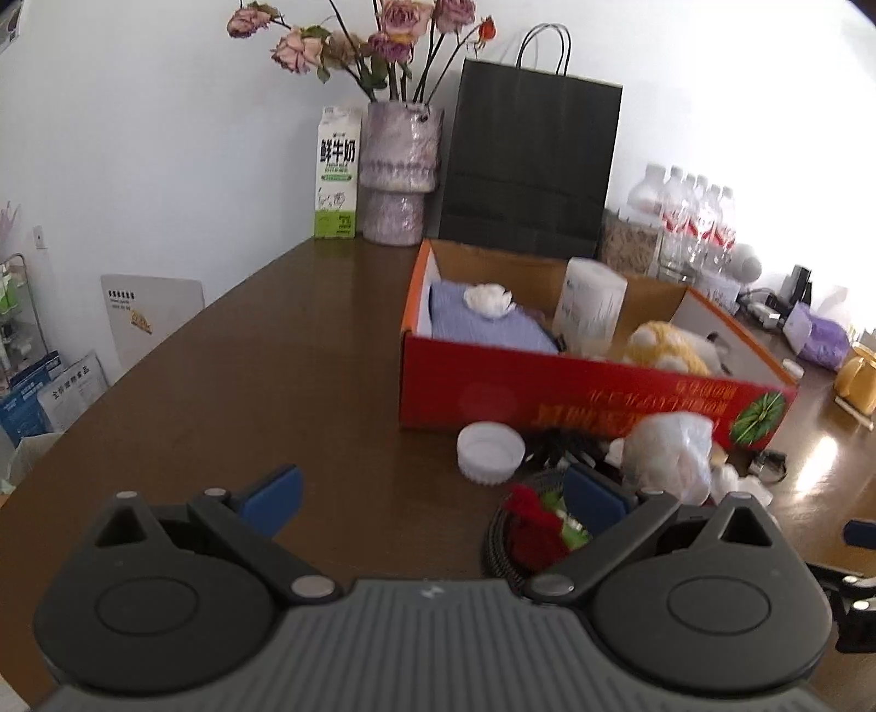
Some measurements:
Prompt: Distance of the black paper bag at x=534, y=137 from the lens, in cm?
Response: ~54.5 centimetres.

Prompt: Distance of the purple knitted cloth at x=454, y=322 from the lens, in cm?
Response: ~31.4 centimetres.

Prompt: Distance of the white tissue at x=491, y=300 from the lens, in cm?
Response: ~32.8 centimetres.

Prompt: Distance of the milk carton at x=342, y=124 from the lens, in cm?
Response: ~58.2 centimetres.

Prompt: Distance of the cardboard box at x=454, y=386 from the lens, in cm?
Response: ~24.7 centimetres.

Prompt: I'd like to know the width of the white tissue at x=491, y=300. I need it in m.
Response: ~0.041 metres.

